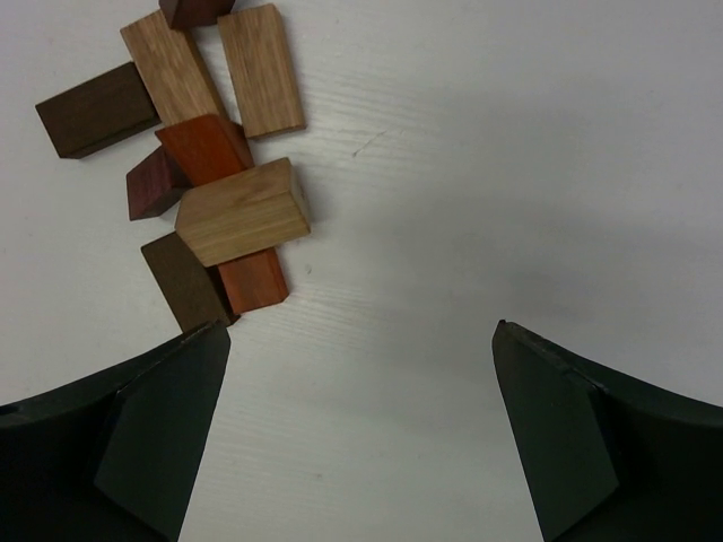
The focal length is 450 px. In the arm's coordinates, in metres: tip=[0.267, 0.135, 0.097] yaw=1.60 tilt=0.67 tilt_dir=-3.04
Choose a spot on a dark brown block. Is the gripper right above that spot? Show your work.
Dark brown block: at (106, 110)
Going straight down, the gripper lands at: (371, 273)
Offset right in the image ≈ -0.135 m
Offset up in the image ≈ 0.088 m
Image right, in the arm's axes = (cos(yaw), sin(yaw)) = (cos(1.60), sin(1.60)) = (-0.029, 1.000)
Image up, in the arm's axes = (-sin(yaw), cos(yaw)) = (-1.000, -0.029)
Move = offset right · image right + offset up · image up = -0.135 · (-0.029, 1.000) + 0.088 · (-1.000, -0.029) = (-0.084, -0.138) m
New position = tip + move = (0.267, 0.135) + (-0.084, -0.138) = (0.183, -0.003) m
Length of the move = √((-0.084)² + (-0.138)²) = 0.162 m
Lined up (within 0.02 m)? 0.162 ≥ 0.02, so no
